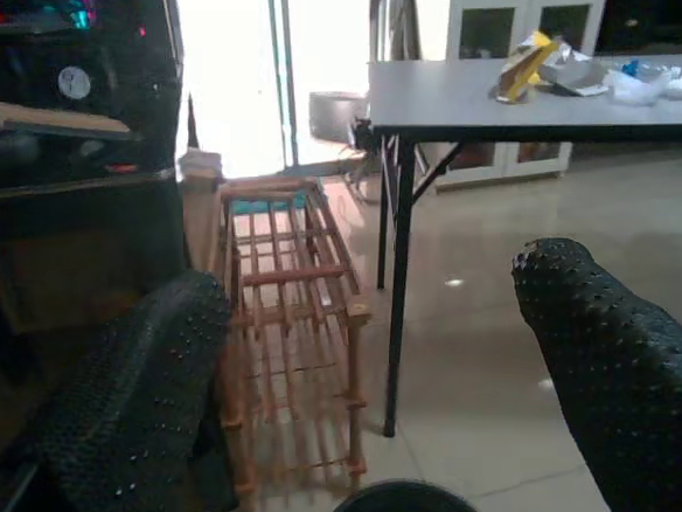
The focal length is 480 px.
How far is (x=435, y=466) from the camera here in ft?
3.252

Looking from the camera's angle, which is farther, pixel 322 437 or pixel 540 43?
pixel 322 437

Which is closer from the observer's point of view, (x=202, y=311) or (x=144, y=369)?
(x=144, y=369)

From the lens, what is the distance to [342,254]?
826 millimetres

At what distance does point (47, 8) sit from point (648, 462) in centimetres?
117.1

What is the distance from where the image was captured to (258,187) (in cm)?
103.1

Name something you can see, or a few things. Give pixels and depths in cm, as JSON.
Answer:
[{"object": "yellow wrapper", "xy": [522, 64], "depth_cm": 78.7}]

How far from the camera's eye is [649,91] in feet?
2.572

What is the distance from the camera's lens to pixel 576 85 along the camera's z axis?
0.809 metres

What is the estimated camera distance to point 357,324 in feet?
2.436

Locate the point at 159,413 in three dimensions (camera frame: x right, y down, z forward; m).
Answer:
(-0.027, 0.023, 0.070)

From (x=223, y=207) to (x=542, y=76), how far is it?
67.0cm

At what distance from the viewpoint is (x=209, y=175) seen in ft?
3.614

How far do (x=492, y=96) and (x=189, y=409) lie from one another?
0.863m

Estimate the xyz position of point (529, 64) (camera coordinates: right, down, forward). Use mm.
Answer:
(315, -319, 788)

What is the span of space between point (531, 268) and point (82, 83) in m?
0.855

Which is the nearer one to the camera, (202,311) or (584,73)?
(202,311)

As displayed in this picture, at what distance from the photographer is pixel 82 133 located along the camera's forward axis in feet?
1.879
